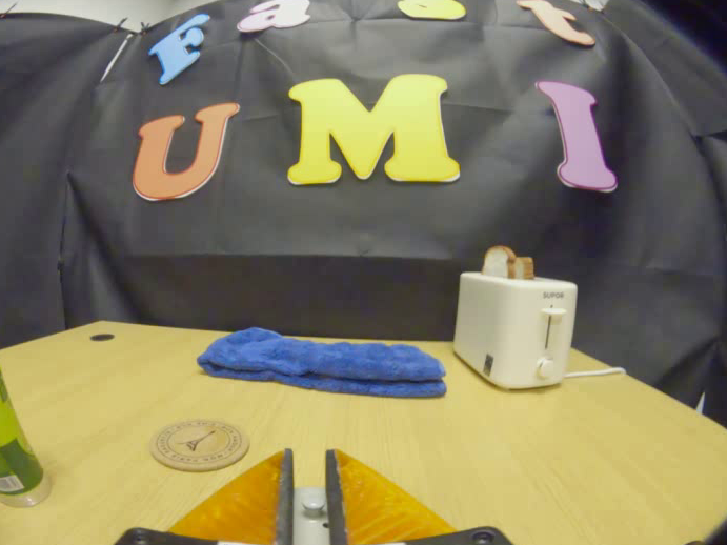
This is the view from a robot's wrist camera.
A straight line from the spot at pixel 223,355 to the smooth white teapot lid seen at 311,531 would be 422 millimetres long.
The smooth white teapot lid seen at 311,531 appears at a camera distance of 68 millimetres.
Of the two, the round coaster seen at 199,444 and the spot at pixel 223,355, the one nearest the camera is the round coaster seen at 199,444.
Ranking the spot at pixel 410,308 and the spot at pixel 137,464 by depth, the farther comes out as the spot at pixel 410,308.
Of the spot at pixel 435,274 and the spot at pixel 303,444, the more remote from the camera is the spot at pixel 435,274.
The camera's distance to the spot at pixel 85,287 comes out to 710 millimetres.
Straight-line distance, the round coaster seen at 199,444 to the spot at pixel 435,274: 525 millimetres.
From where the picture was taken, the spot at pixel 477,144 is about 628 millimetres away.
